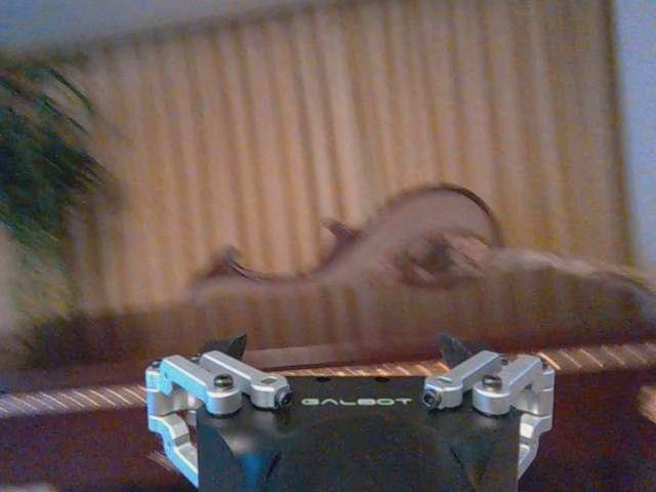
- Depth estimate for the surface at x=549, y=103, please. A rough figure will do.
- 8 feet
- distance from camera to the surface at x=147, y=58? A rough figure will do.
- 9 feet
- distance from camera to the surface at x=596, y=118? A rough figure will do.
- 8 feet
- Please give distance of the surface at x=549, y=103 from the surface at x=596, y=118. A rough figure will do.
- 1 foot
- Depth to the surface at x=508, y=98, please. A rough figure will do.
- 8 feet
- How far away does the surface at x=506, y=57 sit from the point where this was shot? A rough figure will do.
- 8 feet
